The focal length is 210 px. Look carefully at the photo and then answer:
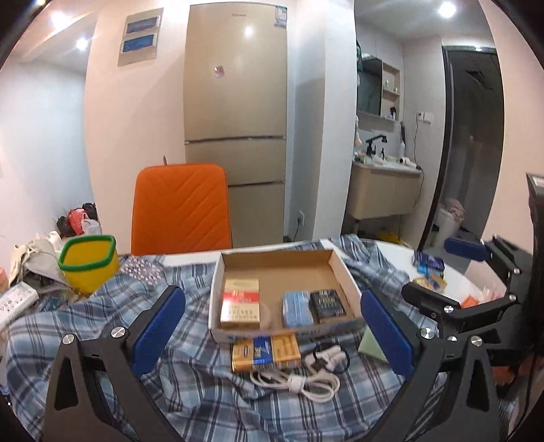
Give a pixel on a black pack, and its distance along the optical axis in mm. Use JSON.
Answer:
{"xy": [329, 305], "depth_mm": 318}

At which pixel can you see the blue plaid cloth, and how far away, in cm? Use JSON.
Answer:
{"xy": [190, 382], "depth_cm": 20.2}

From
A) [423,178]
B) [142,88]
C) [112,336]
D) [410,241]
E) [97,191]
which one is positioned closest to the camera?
[112,336]

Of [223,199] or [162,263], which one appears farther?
[223,199]

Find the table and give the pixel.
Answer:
(457, 272)

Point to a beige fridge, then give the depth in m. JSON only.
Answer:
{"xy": [236, 101], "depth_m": 0.891}

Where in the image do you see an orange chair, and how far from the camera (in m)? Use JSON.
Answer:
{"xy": [182, 207], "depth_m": 0.635}

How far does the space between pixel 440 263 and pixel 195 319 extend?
588mm

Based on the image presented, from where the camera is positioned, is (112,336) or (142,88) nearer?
(112,336)

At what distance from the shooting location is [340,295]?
1.190 feet

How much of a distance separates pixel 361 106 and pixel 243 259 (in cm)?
174.0

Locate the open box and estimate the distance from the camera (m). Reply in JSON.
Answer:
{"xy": [344, 269], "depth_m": 0.377}

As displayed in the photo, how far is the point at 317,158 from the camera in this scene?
4.139 feet

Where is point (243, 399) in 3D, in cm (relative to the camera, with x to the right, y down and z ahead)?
(-3.4, 21.6, 18.4)

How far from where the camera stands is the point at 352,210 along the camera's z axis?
151.1 centimetres

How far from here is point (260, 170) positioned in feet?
3.526

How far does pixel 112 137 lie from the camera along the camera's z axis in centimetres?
113.8

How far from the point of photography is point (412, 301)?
13.2cm

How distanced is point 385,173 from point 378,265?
3.896 feet

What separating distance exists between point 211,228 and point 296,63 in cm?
144.8

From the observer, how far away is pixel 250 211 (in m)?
1.155

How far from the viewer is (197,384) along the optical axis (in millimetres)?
201

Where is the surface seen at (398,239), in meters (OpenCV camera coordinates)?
(1.371, 0.197, 1.984)
